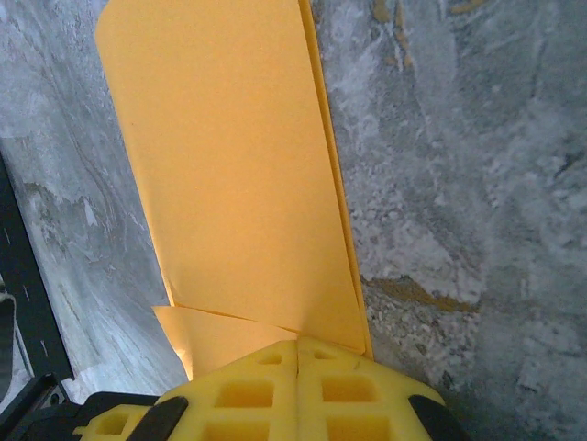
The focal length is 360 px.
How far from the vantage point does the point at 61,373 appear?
0.490m

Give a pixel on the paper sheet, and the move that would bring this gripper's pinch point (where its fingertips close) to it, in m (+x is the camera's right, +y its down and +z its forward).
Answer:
[229, 165], offset (-0.018, -0.050, 0.003)

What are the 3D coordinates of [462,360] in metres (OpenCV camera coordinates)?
(0.029, 0.024, 0.062)

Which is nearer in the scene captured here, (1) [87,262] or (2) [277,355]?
(2) [277,355]

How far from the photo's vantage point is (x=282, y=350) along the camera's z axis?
0.083 m

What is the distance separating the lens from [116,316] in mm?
237

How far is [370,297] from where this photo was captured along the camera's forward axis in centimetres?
7.4

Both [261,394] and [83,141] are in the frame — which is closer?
[261,394]

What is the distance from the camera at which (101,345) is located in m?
0.300

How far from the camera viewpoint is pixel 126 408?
0.480 ft

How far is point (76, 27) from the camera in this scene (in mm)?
158

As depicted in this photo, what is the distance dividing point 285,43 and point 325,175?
28 millimetres

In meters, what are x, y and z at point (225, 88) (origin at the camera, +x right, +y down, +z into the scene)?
(-0.017, -0.033, 0.089)

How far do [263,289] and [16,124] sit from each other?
1.196ft

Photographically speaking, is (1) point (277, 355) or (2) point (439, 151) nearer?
(2) point (439, 151)

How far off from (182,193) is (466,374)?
9.6 centimetres

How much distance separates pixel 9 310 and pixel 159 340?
0.073 metres

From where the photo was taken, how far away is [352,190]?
70mm
